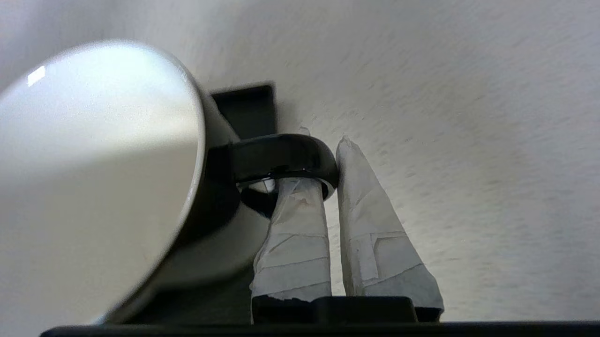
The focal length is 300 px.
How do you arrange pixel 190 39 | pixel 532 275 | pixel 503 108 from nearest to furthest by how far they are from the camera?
pixel 532 275 < pixel 503 108 < pixel 190 39

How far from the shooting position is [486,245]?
0.177 metres

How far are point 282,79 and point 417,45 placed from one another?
11.7 centimetres

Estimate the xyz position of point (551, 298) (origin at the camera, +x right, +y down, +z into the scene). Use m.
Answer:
(0.137, 0.071, 0.162)

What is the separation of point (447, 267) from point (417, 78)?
0.467 feet

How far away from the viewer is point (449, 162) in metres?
0.201

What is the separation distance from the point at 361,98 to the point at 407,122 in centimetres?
4.2

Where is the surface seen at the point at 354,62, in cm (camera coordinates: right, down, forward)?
(4.4, -9.1, 25.2)

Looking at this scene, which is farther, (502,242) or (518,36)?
(518,36)

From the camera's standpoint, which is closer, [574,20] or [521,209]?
[521,209]

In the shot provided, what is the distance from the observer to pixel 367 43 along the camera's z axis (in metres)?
0.256

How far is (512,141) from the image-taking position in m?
0.203

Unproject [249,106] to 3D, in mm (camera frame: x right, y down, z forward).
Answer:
(-44, -53, 249)

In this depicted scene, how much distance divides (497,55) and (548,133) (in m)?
0.076

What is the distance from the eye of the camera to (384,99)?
230 millimetres

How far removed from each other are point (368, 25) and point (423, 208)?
16.9 centimetres

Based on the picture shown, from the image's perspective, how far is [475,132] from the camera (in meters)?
0.209

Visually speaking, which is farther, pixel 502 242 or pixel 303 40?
pixel 303 40

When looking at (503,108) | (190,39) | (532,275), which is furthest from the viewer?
(190,39)

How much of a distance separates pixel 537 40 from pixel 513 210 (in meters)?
0.153

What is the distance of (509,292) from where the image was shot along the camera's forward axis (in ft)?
0.546

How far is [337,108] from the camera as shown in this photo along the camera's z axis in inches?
9.43

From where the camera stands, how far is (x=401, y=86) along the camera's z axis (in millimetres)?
232
